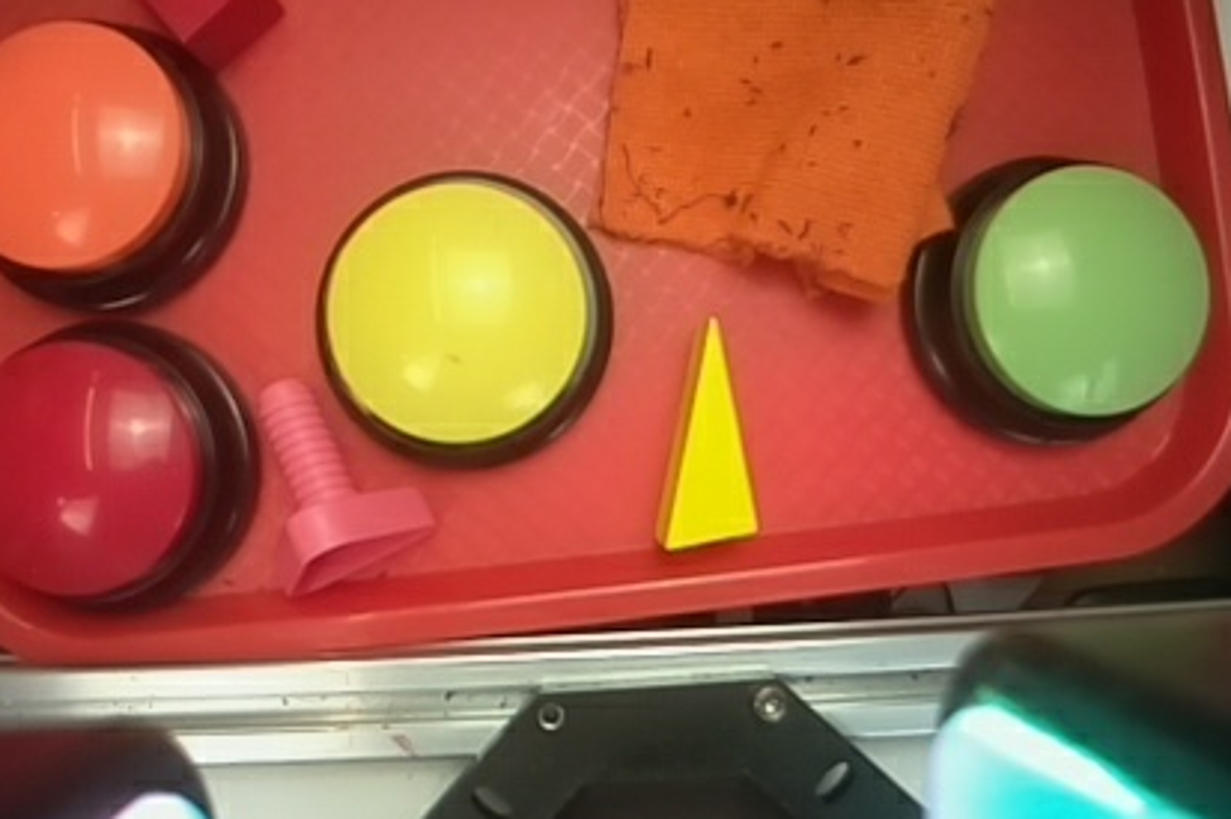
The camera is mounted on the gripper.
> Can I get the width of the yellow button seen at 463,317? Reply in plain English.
0.081m, roughly.
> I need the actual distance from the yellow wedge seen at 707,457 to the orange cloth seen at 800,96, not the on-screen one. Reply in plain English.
Straight line: 0.104m.
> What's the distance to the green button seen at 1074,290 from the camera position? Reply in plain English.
That's 0.268m.
